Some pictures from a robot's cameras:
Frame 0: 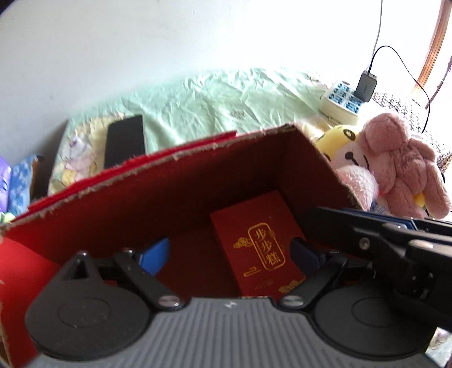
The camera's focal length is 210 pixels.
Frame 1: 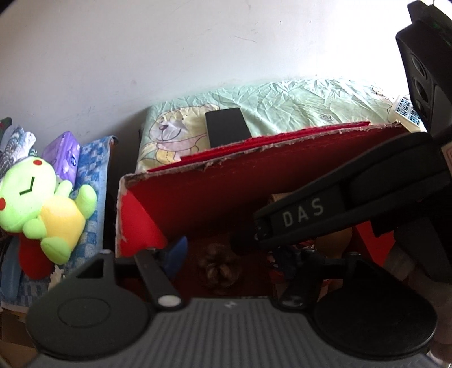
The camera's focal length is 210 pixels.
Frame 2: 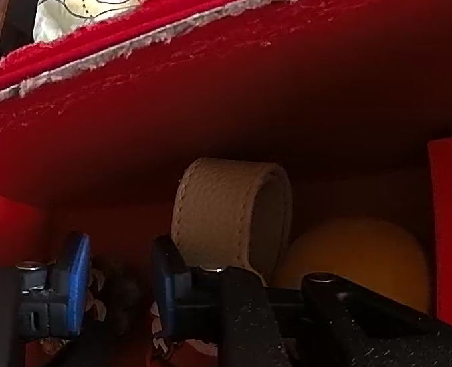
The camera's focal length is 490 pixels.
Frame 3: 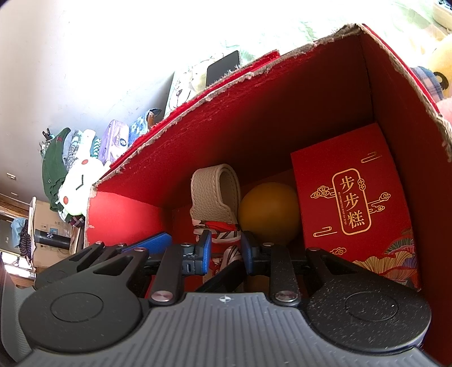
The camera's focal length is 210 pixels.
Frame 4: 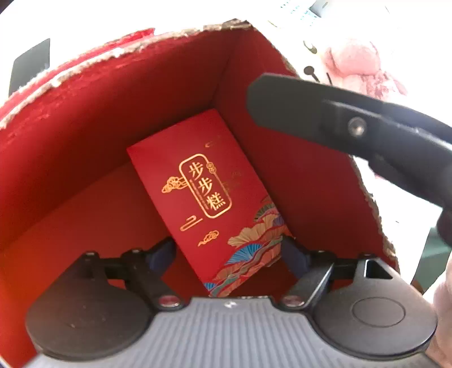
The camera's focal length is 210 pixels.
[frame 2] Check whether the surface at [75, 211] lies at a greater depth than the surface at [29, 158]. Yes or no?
Yes

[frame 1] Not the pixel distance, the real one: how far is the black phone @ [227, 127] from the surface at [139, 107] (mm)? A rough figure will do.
My estimate is 278 mm.

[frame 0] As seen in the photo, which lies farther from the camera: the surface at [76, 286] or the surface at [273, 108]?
The surface at [273, 108], I'd say.

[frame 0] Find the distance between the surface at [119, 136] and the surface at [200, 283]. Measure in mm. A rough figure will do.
Around 306 mm, point to point.

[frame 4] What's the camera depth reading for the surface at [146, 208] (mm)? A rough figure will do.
About 182 mm.

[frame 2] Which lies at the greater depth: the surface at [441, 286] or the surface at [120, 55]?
The farther one is the surface at [441, 286].

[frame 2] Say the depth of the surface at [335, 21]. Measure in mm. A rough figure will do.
Roughly 102 mm.

